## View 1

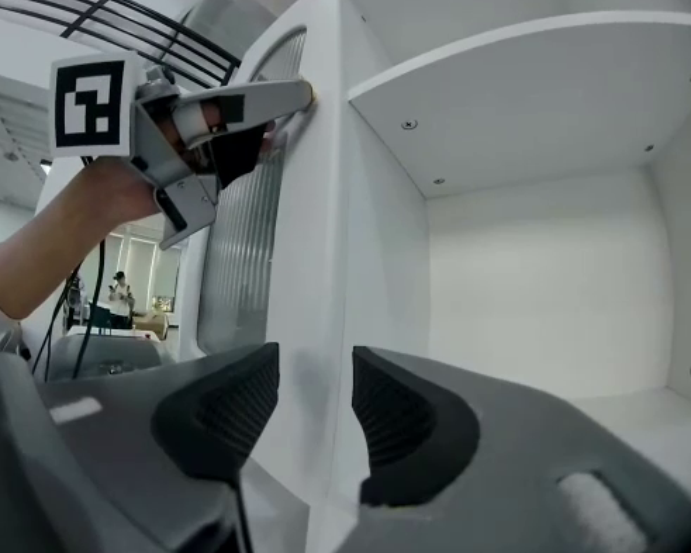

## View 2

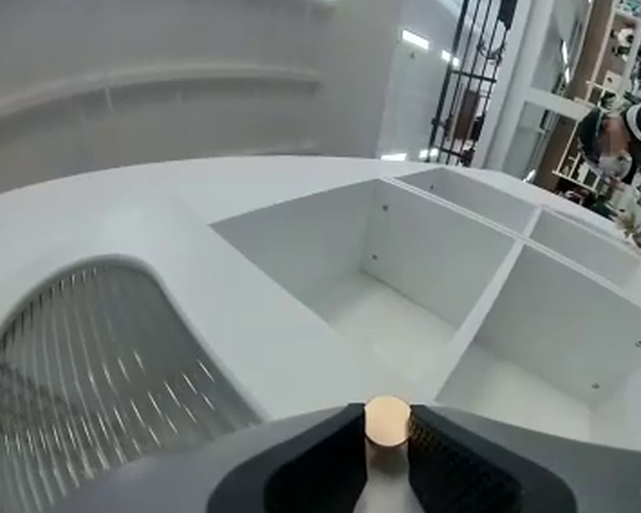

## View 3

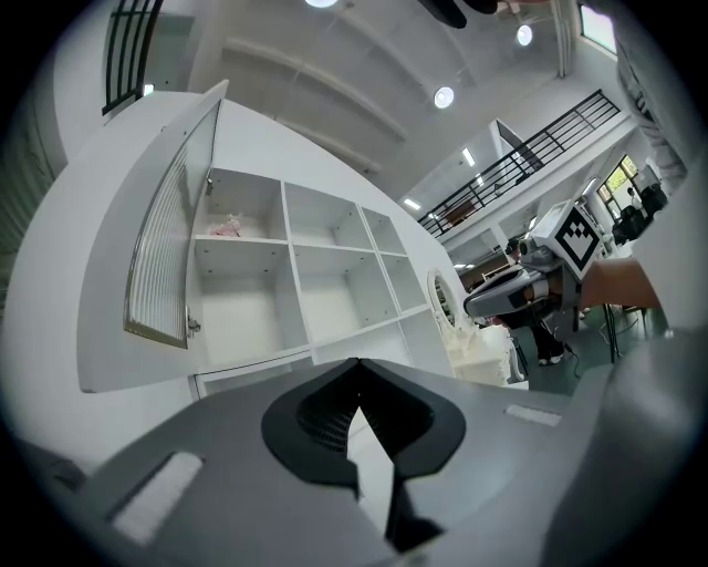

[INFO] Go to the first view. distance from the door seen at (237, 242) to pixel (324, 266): 13cm
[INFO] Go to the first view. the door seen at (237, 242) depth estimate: 20cm
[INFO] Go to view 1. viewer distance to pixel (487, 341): 27cm
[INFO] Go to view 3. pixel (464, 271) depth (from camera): 661cm
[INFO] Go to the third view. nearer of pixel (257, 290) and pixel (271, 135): pixel (257, 290)
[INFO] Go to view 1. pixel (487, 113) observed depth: 15cm
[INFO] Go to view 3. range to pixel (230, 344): 45cm
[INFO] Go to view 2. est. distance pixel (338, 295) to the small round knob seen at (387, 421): 48cm
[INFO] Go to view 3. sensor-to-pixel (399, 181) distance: 461cm
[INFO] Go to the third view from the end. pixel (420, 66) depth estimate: 11cm
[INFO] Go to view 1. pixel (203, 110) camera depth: 9cm
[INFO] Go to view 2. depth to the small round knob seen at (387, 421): 10cm
